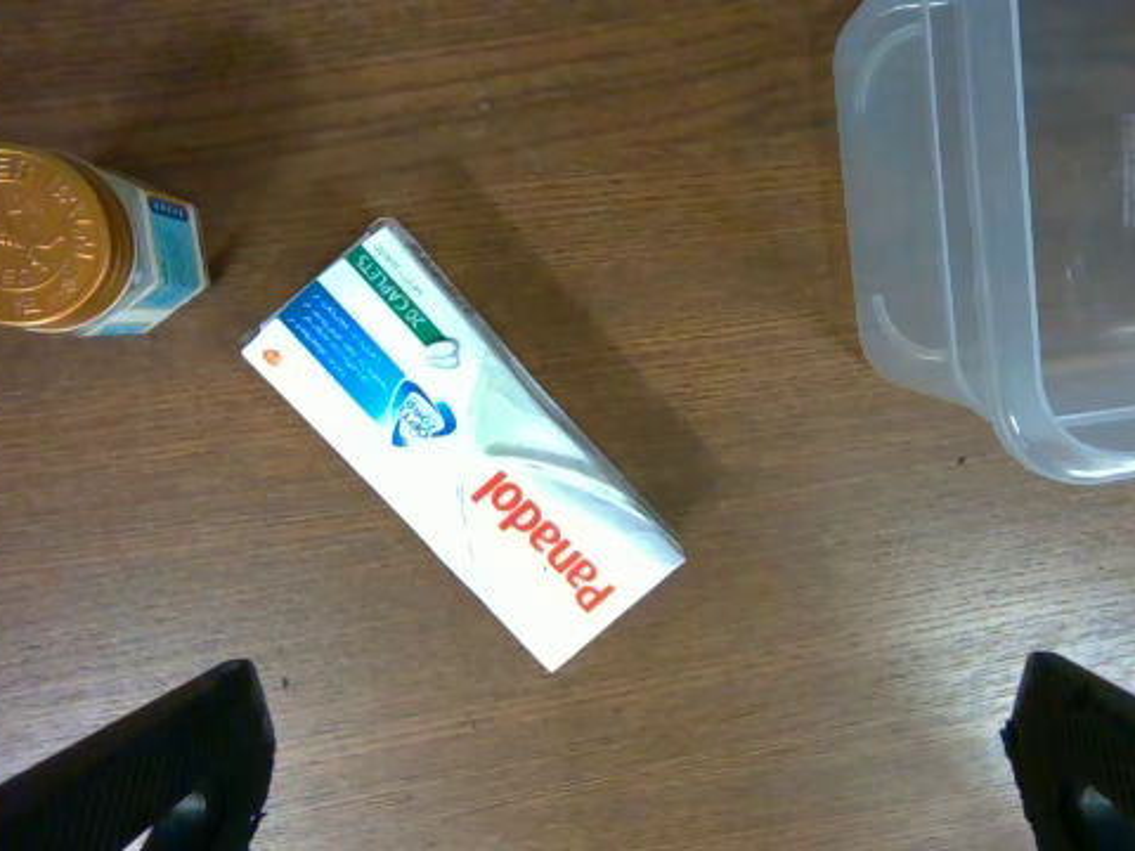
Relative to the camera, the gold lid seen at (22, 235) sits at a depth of 16.3 cm.
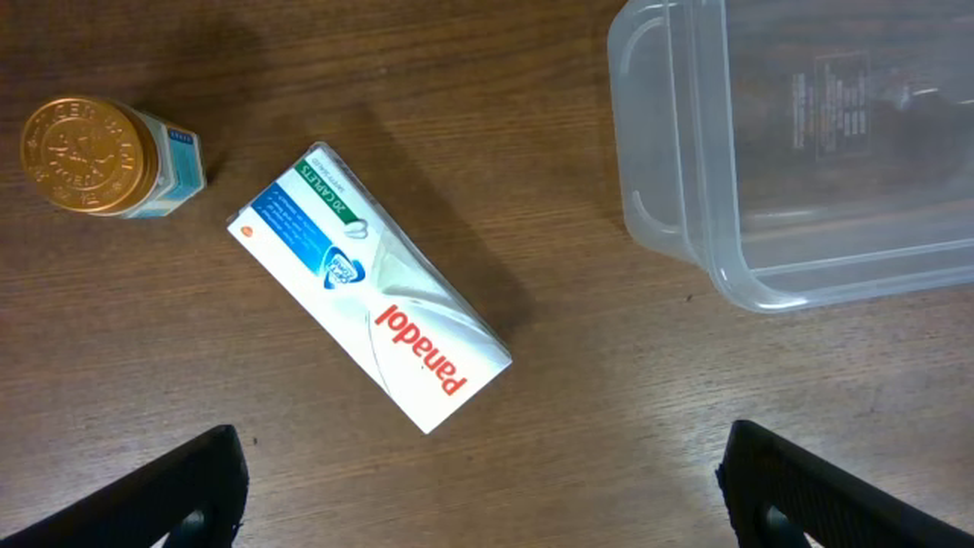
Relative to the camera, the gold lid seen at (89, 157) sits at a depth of 16.4 cm.
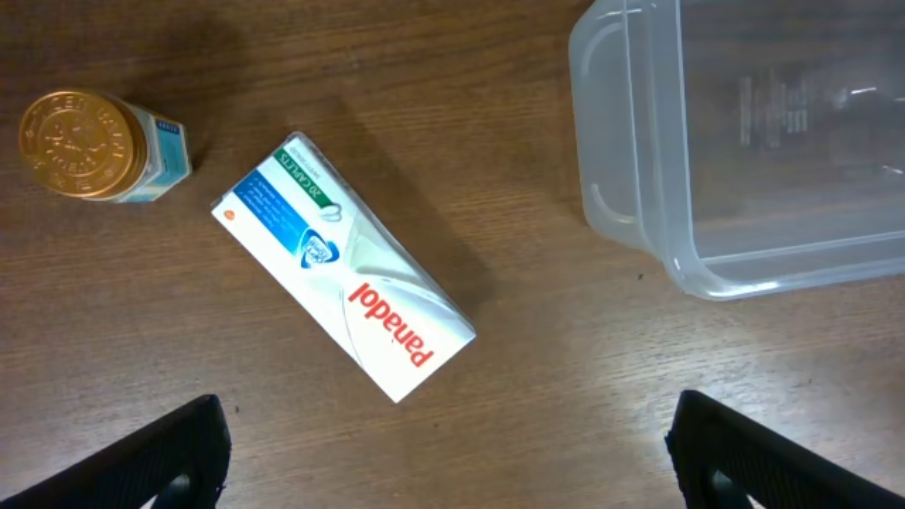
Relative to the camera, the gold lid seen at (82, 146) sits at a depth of 16.3 cm.
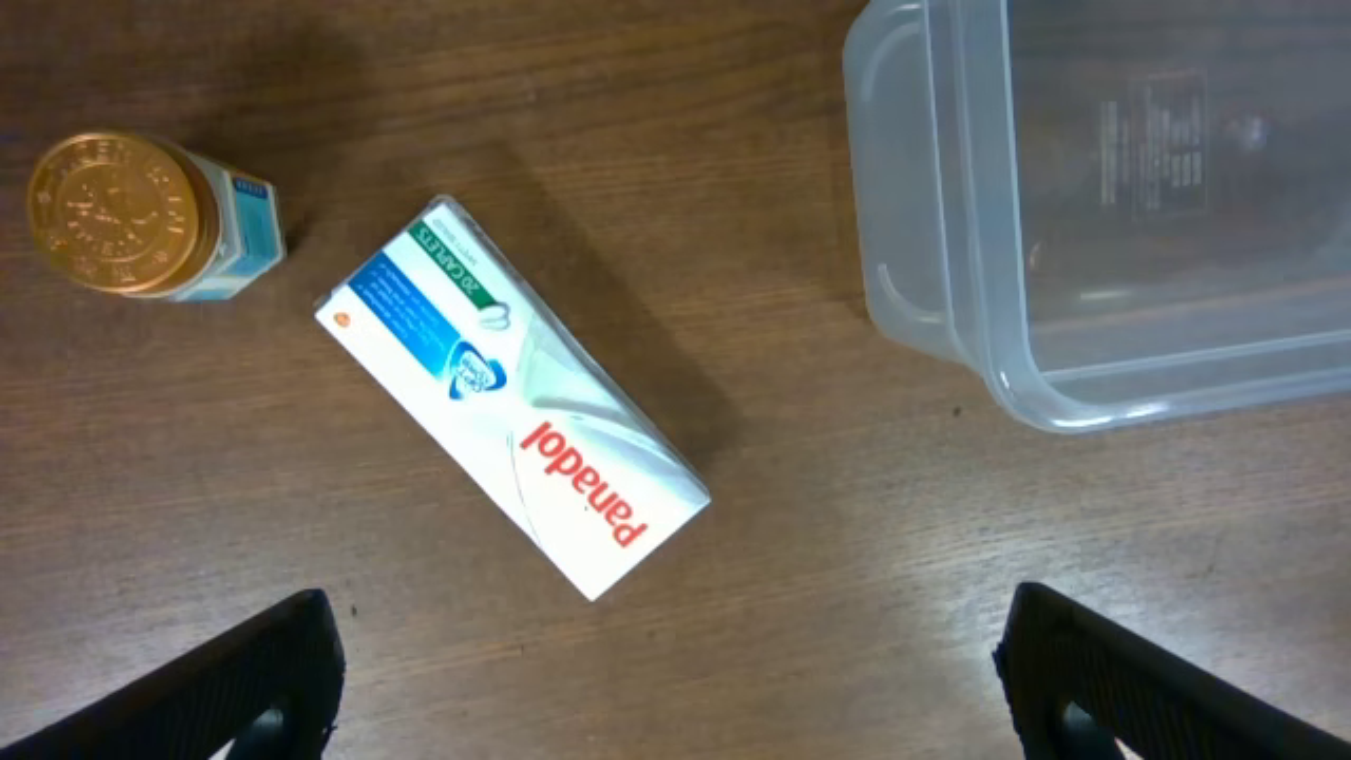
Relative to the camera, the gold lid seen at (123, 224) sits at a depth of 16.4 cm.
